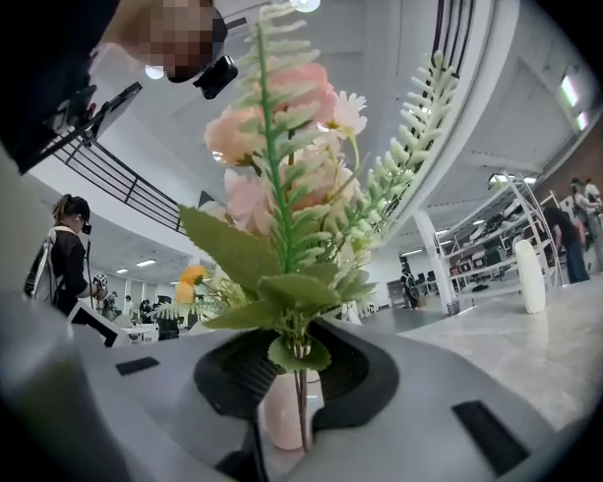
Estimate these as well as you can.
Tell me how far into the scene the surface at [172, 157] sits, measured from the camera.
115.1 inches.
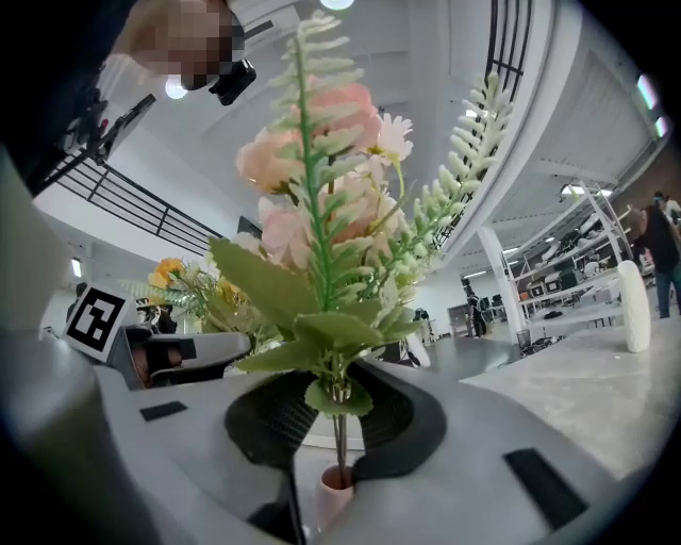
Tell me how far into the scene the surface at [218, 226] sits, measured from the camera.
132.4 inches.
